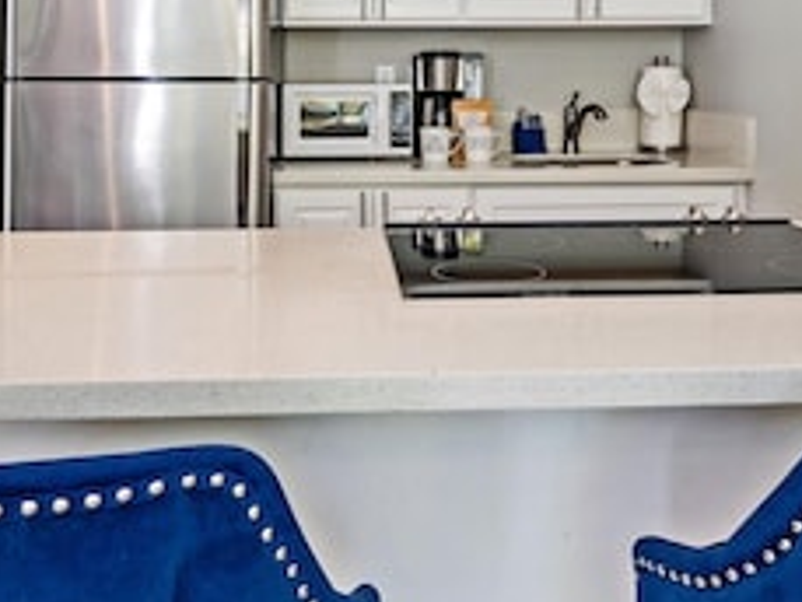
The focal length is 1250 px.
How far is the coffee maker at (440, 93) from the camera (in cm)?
419.5
